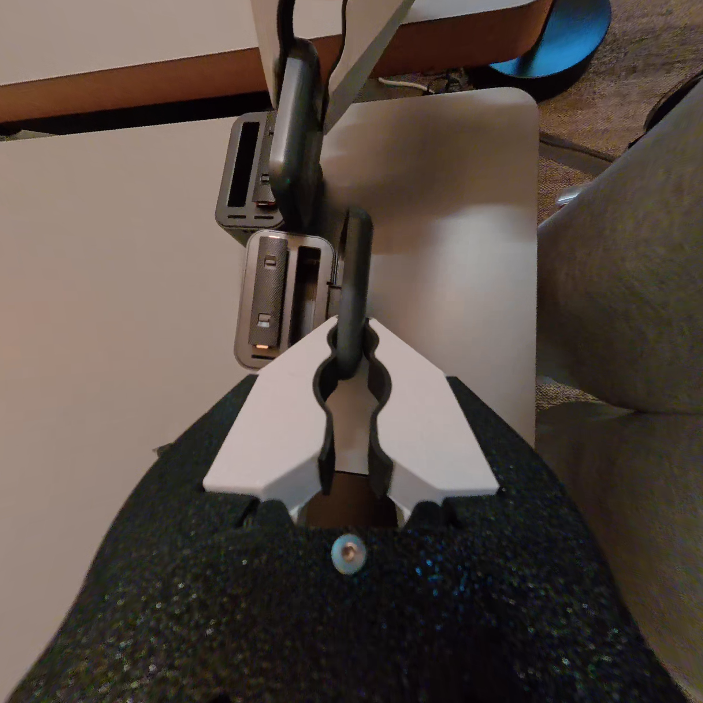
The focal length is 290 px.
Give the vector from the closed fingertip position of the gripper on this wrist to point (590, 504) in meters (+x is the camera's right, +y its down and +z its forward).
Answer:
(0.184, 0.132, 0.074)

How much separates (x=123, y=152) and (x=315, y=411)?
32.7cm

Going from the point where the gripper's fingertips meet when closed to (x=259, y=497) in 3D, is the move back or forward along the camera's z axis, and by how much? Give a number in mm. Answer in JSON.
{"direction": "back", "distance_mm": 90}

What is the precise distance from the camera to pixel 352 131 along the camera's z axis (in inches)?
8.70

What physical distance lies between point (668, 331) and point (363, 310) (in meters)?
0.170

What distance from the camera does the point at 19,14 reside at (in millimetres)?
273

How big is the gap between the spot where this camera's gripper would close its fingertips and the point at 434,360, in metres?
0.071

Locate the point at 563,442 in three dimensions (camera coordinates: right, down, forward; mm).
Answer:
(202, 87, 281)

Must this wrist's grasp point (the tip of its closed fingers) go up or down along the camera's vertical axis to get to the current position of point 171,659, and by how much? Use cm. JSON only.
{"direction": "down", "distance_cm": 5.6}

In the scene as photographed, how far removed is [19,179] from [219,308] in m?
0.258

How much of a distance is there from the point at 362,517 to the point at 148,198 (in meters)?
0.303

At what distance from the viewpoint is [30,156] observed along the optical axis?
28.3cm

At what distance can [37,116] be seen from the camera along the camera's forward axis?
0.957ft

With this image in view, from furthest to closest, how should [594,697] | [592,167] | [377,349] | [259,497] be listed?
[592,167]
[377,349]
[259,497]
[594,697]

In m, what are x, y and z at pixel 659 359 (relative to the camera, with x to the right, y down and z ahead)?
(0.178, 0.004, 0.170)

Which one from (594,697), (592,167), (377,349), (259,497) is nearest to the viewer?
(594,697)

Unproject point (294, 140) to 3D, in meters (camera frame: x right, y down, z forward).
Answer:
(-0.025, -0.095, 0.132)

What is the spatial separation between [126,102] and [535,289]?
37.9 cm

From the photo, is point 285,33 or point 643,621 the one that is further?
point 643,621

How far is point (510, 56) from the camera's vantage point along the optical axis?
0.209 metres

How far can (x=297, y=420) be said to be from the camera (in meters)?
0.081

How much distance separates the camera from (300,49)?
0.434ft

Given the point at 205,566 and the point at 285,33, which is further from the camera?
the point at 285,33

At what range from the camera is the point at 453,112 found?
0.208 m

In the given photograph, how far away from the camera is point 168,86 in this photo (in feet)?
0.822

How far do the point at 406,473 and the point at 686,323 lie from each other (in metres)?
0.181
